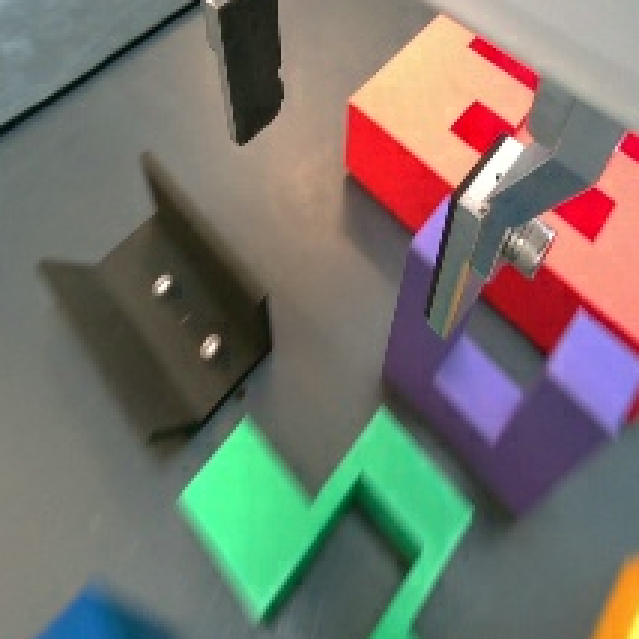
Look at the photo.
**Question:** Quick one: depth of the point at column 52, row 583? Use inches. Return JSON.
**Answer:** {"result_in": 9.6}

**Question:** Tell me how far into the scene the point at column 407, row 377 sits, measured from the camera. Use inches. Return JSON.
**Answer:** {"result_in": 10.8}

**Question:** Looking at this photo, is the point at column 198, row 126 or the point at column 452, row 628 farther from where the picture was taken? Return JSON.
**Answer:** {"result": "point at column 198, row 126"}

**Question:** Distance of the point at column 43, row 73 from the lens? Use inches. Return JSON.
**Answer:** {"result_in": 15.0}

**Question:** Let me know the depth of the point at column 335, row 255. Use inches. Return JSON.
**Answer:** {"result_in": 13.0}

